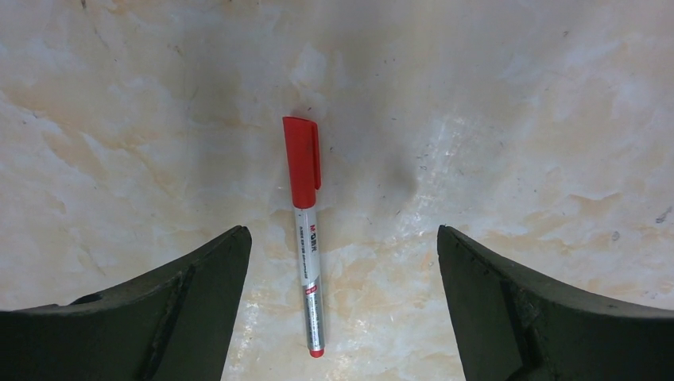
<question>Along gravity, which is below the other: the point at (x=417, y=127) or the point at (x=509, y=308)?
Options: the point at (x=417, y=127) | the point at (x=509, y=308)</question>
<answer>the point at (x=417, y=127)</answer>
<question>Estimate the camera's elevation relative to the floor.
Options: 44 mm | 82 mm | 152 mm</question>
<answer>152 mm</answer>
